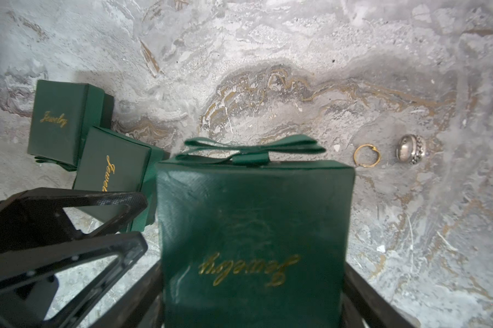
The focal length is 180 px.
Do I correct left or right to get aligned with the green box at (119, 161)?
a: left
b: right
a
